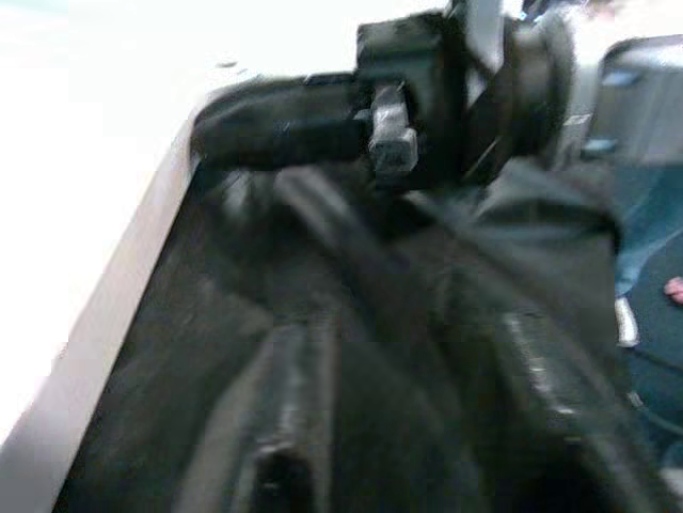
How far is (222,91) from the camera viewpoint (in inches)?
6.46

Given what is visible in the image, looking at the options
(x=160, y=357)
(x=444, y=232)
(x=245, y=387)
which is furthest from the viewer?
(x=444, y=232)

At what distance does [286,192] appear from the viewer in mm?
167

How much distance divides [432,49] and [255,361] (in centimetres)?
9.9

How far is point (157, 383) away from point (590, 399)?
9.6cm

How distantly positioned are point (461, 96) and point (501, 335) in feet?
0.266

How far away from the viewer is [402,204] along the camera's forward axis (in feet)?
0.558

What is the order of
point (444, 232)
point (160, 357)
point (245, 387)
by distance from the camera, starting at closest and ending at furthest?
point (245, 387)
point (160, 357)
point (444, 232)

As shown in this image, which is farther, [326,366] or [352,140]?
[352,140]

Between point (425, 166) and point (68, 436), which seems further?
point (425, 166)

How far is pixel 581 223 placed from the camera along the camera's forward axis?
0.553 ft

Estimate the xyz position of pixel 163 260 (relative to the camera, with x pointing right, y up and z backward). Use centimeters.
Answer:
(-5.9, -0.1, -13.9)

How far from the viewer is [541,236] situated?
0.162m

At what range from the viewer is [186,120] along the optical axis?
154 millimetres

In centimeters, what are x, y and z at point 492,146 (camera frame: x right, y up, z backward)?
(4.4, 3.3, -12.9)

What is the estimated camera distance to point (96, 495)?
3.54 inches

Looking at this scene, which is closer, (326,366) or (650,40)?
(326,366)

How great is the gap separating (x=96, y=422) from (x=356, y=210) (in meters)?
0.108

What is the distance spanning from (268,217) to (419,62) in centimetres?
7.4

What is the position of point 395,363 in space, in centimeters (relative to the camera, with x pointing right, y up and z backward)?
(1.3, -2.9, -11.6)

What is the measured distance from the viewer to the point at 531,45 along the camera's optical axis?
123mm

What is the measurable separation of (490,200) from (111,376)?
14.7 cm

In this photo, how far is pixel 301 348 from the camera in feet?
0.248
